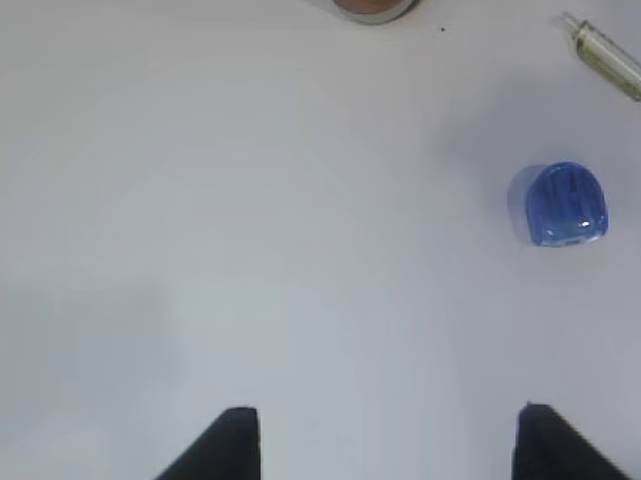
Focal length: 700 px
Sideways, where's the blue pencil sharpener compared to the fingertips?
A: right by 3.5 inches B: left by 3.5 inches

A

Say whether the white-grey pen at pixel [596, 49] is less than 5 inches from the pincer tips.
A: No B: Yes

A

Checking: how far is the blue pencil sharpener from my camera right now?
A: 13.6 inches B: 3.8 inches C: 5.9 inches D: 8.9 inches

A

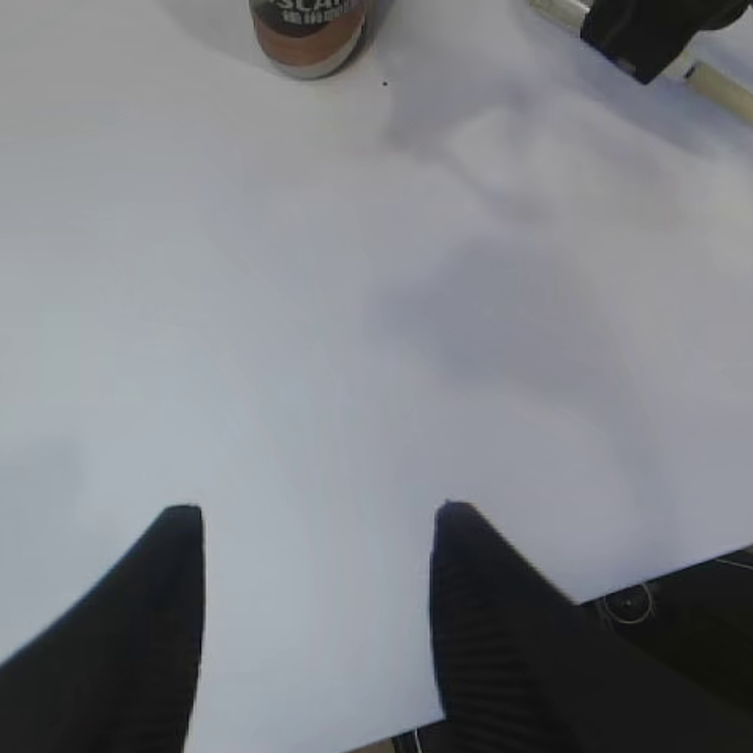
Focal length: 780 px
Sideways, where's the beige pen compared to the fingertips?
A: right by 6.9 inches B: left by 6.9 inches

A

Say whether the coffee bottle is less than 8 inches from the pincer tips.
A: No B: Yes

A

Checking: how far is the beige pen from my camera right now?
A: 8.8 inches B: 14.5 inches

B

